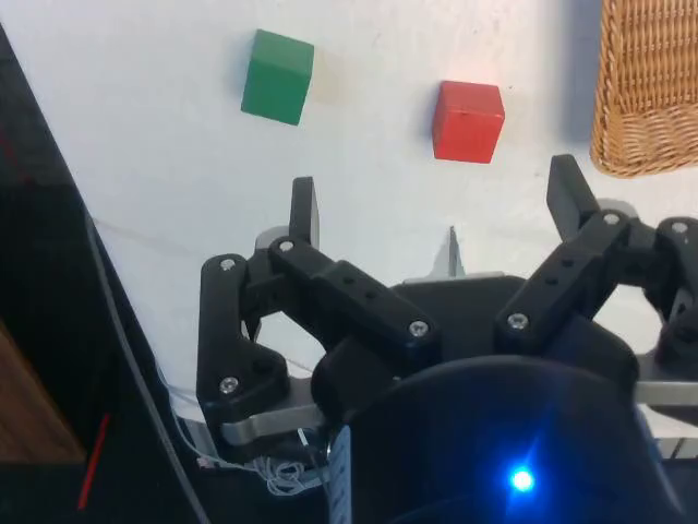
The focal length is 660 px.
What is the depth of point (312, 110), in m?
0.604
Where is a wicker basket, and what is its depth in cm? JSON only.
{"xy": [644, 88], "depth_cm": 56.4}
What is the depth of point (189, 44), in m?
0.562
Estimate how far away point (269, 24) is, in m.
0.548
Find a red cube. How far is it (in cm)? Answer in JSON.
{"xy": [468, 121], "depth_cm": 55.2}
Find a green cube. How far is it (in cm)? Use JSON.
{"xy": [278, 76], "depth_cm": 52.6}
